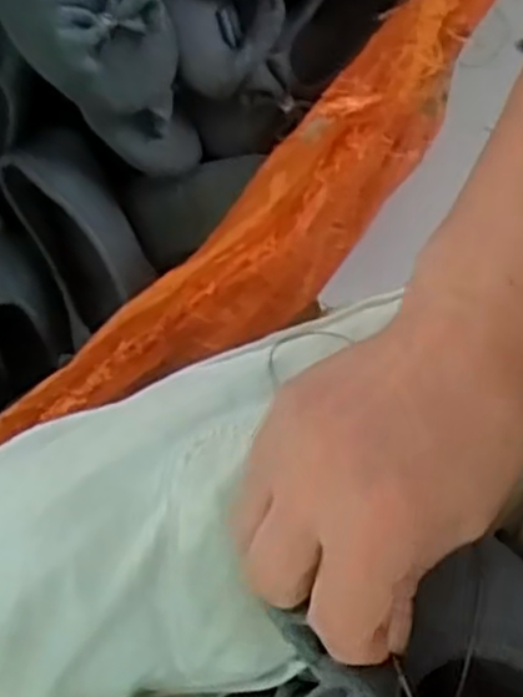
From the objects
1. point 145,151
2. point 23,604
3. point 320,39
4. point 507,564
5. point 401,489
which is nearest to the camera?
point 401,489

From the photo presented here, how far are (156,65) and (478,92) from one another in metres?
0.473

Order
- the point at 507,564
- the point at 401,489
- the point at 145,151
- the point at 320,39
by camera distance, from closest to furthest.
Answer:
1. the point at 401,489
2. the point at 507,564
3. the point at 145,151
4. the point at 320,39

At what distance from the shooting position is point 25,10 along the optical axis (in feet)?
1.861

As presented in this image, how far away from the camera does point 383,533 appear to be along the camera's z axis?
267 mm

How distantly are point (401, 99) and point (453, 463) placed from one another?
343 mm

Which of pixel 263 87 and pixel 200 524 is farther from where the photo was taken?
pixel 263 87

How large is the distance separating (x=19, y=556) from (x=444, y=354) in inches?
7.89

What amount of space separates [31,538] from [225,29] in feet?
1.386

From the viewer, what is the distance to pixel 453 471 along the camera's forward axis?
270 mm

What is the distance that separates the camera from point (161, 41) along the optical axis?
23.13 inches

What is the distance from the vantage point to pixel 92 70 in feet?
1.916

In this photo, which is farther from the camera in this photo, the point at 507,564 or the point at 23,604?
the point at 23,604

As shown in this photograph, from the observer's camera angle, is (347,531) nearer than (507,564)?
Yes

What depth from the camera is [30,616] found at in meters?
0.361

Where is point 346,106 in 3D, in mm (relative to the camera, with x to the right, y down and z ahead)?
(55, -155, 546)

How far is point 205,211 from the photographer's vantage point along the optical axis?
67.0 centimetres

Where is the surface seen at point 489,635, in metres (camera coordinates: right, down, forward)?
(0.082, 0.102, 0.308)

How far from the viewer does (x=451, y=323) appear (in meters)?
0.283

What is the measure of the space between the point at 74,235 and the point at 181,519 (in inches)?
14.19

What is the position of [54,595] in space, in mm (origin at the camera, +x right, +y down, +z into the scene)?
(-84, 100, 361)

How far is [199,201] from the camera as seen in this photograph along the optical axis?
0.668 m
